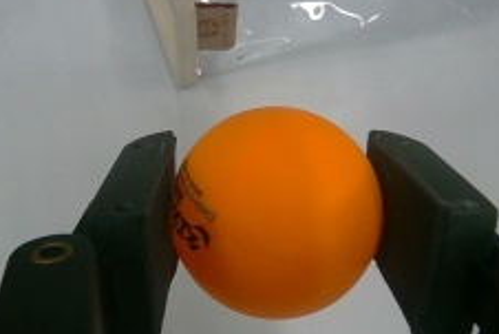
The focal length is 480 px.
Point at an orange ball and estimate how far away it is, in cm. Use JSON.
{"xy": [274, 220], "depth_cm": 8.6}
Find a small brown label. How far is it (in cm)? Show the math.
Location: (217, 14)
Opposite edges: (197, 26), (235, 26)
Apparent size = 235 - 197 = 38 px
Real size ≈ 1.6 cm
Distance = focal length * real size / apparent size = 480 * 1.6 / 38 = 20.2 cm
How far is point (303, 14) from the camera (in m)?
0.250
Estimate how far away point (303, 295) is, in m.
0.089
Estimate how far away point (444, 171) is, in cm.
8.8
